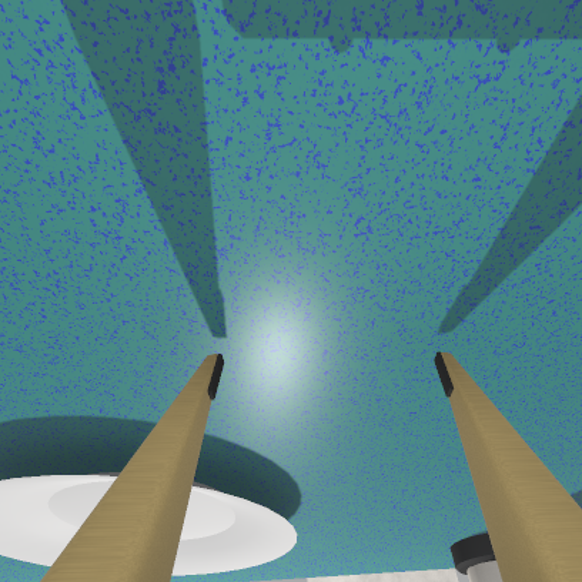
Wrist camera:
Find the distance between the plate at column 63, row 508 and the camera. Give it in centimetres. Digits only.
24.8
For this photo, is the surface at column 494, row 23 or the surface at column 233, row 451 closer to the camera?
surface at column 494, row 23
Can you tell if the surface at column 223, row 57 is more than 15 cm away from the camera?
no
From the surface at column 237, row 421, how far is the plate at column 63, row 508, in centimetres? Digits only.
17.5
For the surface at column 405, row 480 and the surface at column 400, row 234, whose distance to the camera is larger?
surface at column 405, row 480
